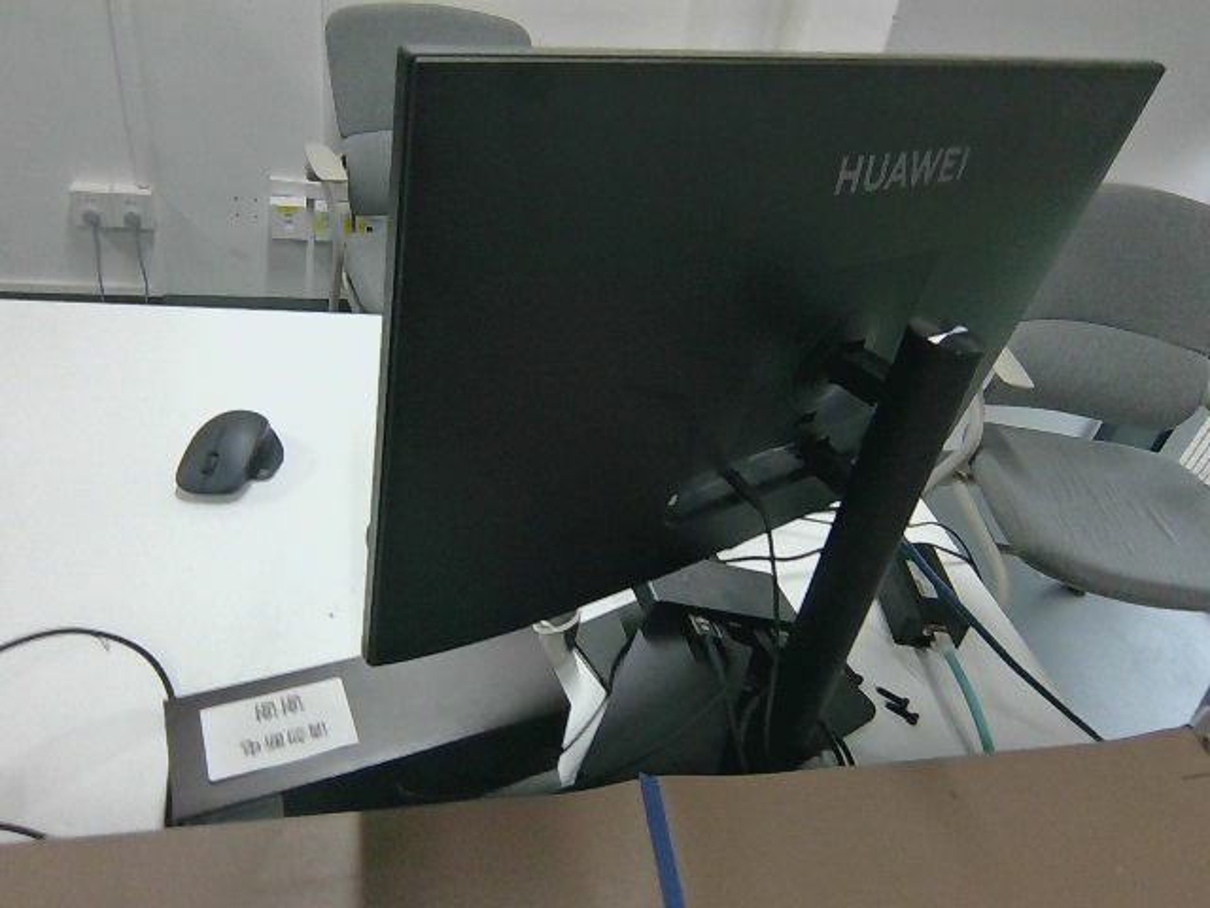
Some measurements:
**Question:** How broad is the mouse?
**Answer:** 0.088m

**Question:** I'd like to know which is nearer the camera: the black monitor or the mouse.
**Answer:** the black monitor

